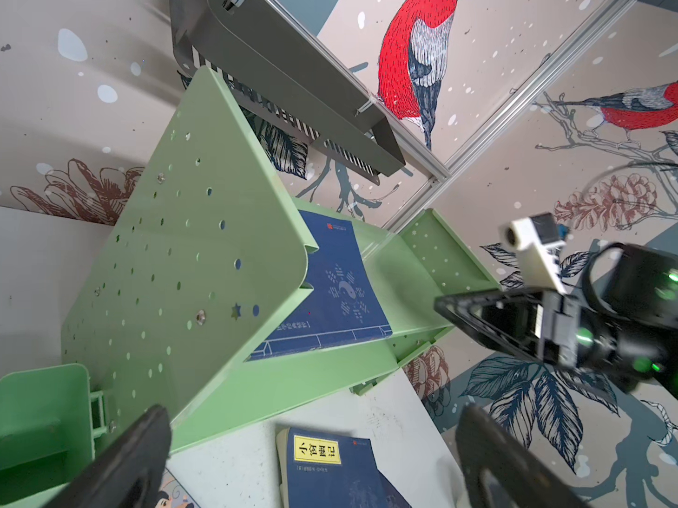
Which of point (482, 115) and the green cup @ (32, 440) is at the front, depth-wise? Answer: The green cup @ (32, 440)
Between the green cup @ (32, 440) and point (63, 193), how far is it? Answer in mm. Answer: ~332 millimetres
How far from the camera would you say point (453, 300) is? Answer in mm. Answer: ~375 millimetres
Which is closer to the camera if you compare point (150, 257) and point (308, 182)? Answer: Point (150, 257)
